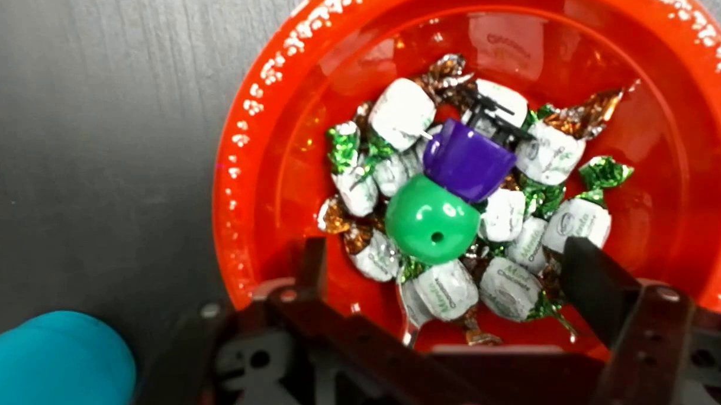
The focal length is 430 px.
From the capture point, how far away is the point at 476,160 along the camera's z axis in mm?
145

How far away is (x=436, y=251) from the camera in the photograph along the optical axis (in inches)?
6.04

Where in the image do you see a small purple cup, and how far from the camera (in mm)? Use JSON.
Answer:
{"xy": [470, 164], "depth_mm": 145}

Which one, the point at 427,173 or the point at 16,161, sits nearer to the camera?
the point at 427,173

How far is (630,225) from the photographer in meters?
0.160

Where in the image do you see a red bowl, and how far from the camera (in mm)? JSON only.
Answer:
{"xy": [287, 185], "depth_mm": 154}

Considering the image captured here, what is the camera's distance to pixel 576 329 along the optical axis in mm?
170

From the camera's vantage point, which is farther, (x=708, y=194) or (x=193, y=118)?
(x=193, y=118)

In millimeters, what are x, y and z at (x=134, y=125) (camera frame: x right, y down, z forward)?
(-97, -33, 186)

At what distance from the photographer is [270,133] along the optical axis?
5.28 inches

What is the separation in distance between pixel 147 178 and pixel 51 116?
0.047 m

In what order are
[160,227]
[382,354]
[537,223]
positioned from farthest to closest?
[160,227]
[537,223]
[382,354]

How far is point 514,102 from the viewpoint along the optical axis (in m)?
0.159

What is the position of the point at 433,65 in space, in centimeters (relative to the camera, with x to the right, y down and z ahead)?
(2.6, -4.9, 15.5)

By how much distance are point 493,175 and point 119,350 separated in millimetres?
188

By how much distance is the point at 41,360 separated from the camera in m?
0.172

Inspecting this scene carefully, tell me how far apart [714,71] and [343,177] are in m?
0.118

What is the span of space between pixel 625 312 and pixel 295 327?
0.301 ft

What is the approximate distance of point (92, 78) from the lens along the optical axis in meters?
0.181
